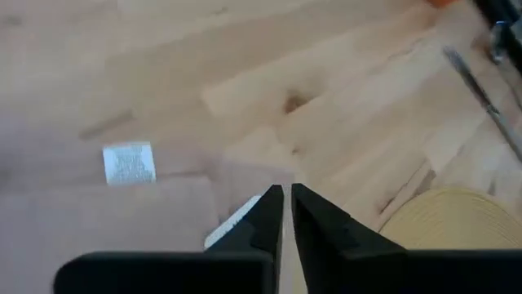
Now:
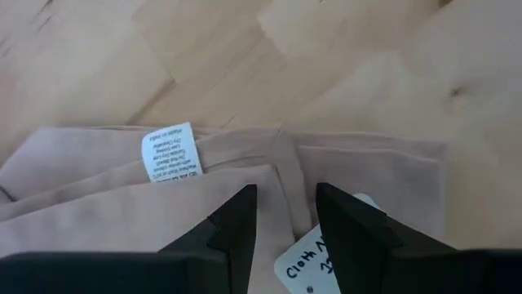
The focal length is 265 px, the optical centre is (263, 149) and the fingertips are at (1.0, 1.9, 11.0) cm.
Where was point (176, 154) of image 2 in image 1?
[136, 166]
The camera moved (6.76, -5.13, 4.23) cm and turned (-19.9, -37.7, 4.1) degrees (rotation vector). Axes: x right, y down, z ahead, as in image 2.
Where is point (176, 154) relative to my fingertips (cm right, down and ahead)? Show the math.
In image 1: (136, 166)
Lens distortion: small
Corrected for the turn = (136, 166) rotated by (19.9, 37.7, -4.1) degrees = (318, 73)
Parallax in x = 318 − 176 = 142 px
Pixels from centre = 318 − 263 = 55 px
Depth = (focal length × move right − pixels from centre × move ahead) ÷ parallax = (265 × 6.76 − 55 × 4.23) ÷ 142 = (1791.4 − 232.65) ÷ 142 = 1558.75 ÷ 142 = 11.0 cm
Right of the camera = (x − centre x) × depth ÷ focal length = (176 − 263) × 11.0 ÷ 265 = -3.6 cm
Down from the camera = (y − centre y) × depth ÷ focal length = (154 − 149) × 11.0 ÷ 265 = 0.2 cm
Offset = (right, down, depth) − fingertips = (-3.6, 0.2, 11.0) − (1.0, 1.9, 11.0) = (-4.6, -1.7, 0.0) cm
If I closed now, would that point be between the fingertips? maybe
